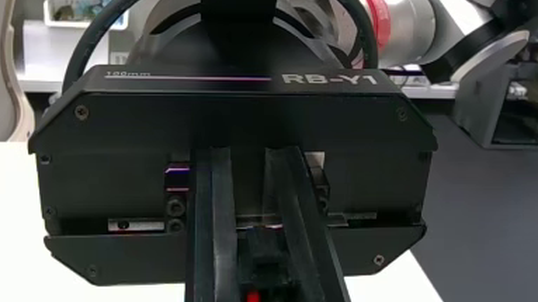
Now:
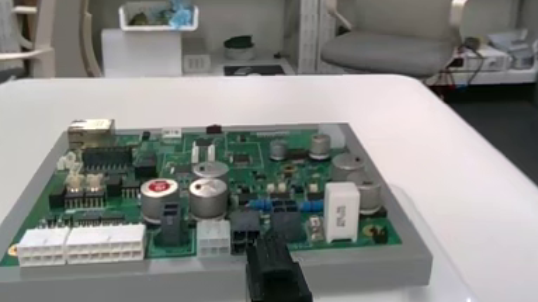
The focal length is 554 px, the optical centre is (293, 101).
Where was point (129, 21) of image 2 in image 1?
[54, 15]
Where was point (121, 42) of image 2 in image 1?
[44, 37]
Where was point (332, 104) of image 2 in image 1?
hidden
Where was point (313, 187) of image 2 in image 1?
out of view
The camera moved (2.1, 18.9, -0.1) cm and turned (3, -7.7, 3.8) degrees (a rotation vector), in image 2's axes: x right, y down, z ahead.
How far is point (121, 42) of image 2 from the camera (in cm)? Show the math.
Match in image 1: (44, 37)
Lens distortion: small
Corrected for the turn = (44, 37) rotated by (-3, 7.7, -3.8) degrees = (127, 82)
Parallax in y = 82 − 42 = 40 px
Pixels from centre = 82 − 101 = -19 px
Depth = (focal length × move down − pixels from centre × move ahead) / parallax = (554 × 18.9 − (-19) × (-0.1)) / 40 = (10470.6 − 1.9) / 40 = 10468.7 / 40 = 261.7 cm
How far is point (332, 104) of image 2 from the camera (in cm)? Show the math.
Match in image 1: hidden, so can't triangulate
Depth by eye ≈ 90.0 cm
